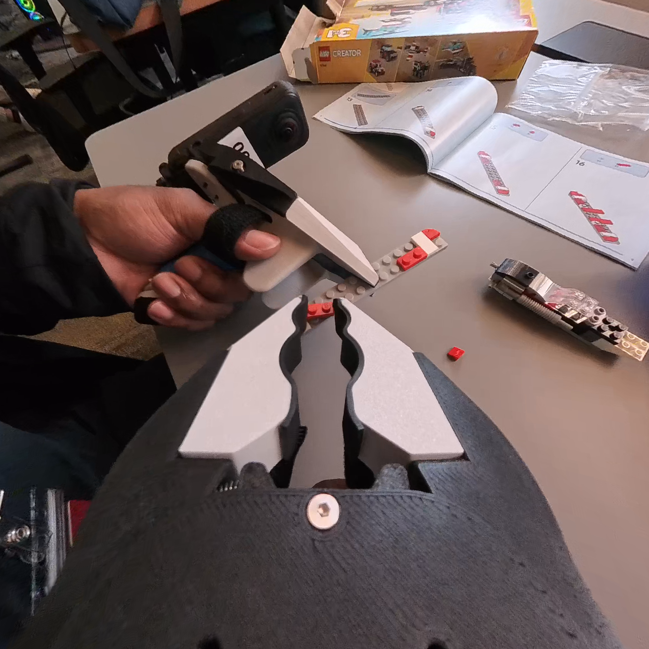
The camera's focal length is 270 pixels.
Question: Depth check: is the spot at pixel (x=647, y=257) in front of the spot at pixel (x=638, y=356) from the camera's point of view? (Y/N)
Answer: N

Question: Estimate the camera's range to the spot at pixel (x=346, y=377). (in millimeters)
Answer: 207

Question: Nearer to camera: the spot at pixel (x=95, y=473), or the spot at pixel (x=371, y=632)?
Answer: spot at pixel (x=371, y=632)

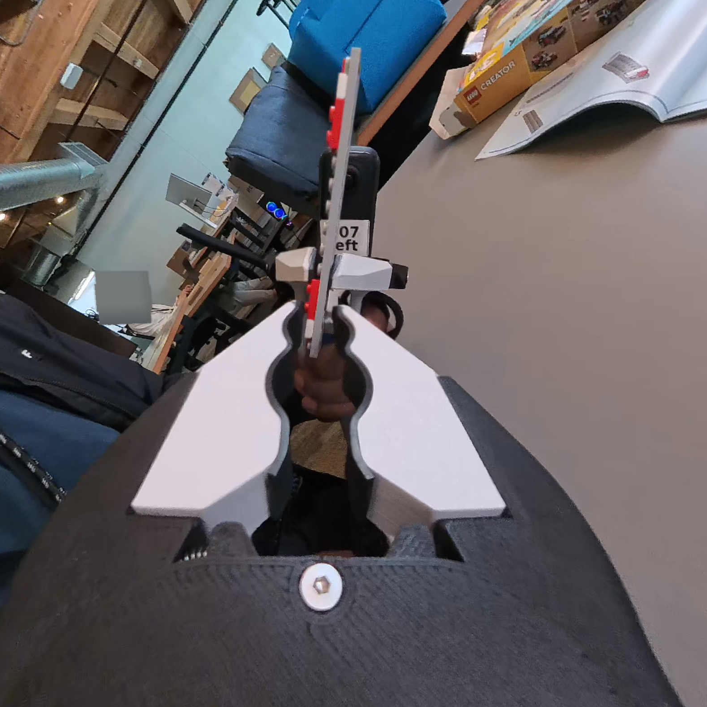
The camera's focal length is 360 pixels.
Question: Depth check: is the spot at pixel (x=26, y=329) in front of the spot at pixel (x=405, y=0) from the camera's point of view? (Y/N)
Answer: Y

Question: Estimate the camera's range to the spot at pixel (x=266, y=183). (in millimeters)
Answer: 908

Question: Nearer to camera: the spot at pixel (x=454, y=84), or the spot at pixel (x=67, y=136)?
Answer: spot at pixel (x=454, y=84)

